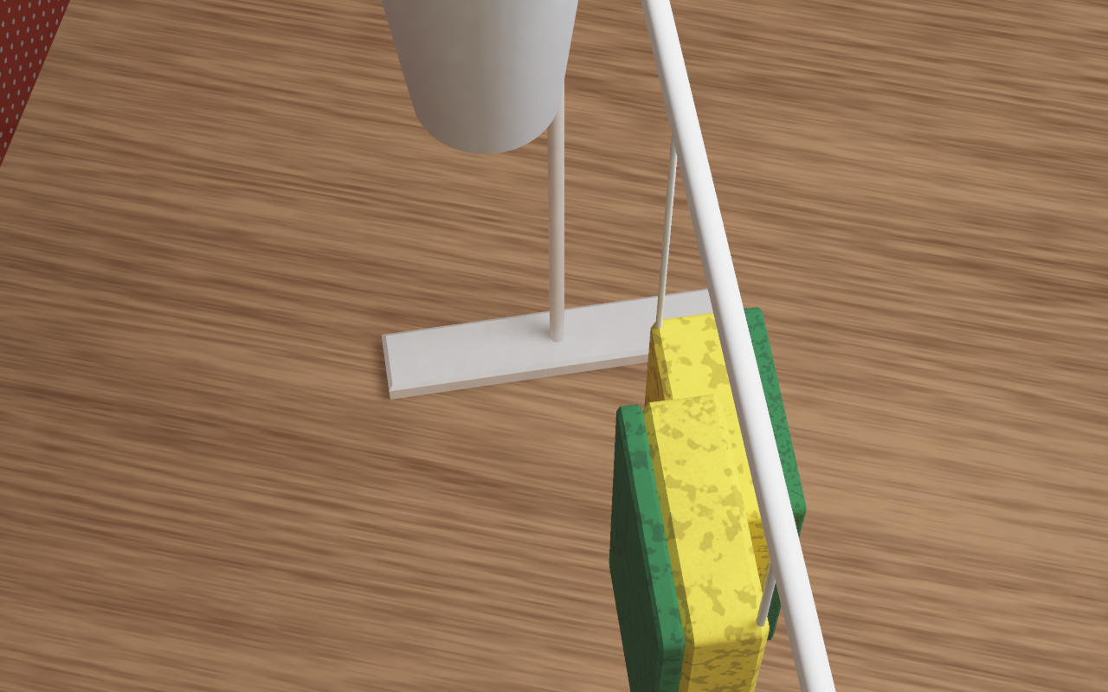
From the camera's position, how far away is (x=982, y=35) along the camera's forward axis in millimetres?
1012

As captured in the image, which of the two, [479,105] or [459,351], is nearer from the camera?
[479,105]

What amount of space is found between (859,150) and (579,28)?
0.16 metres

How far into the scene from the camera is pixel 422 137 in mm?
983

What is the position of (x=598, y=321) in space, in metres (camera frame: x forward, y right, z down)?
(0.918, 0.021, -0.011)

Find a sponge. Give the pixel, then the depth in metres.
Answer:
(683, 552), 0.451 metres

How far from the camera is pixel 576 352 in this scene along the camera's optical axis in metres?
0.91

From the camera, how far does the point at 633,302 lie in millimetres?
923

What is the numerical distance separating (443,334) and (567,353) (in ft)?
0.19

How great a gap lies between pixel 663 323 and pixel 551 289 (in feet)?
1.08

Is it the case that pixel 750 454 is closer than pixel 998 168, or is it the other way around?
pixel 750 454

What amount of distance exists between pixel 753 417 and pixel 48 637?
52.9 centimetres

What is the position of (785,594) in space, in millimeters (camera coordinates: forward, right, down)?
(392, 46, 49)

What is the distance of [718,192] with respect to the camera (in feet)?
3.17

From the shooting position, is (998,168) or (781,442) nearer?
(781,442)

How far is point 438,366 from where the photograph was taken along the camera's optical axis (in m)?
0.91

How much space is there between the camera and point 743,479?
522 millimetres

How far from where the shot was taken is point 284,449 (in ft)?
2.95
